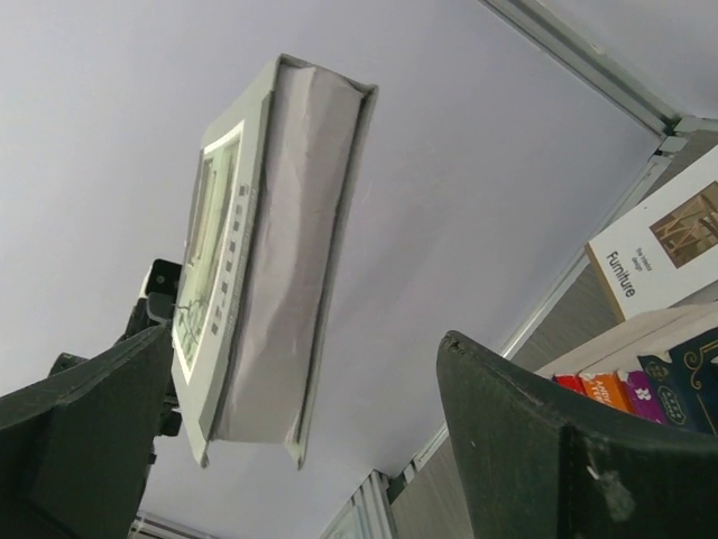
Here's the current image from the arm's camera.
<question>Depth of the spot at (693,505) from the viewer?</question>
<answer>5.6cm.</answer>
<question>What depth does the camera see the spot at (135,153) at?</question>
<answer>62.6cm.</answer>
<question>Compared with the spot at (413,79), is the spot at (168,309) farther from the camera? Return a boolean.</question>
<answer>False</answer>
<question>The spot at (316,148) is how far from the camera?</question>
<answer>17.4cm.</answer>
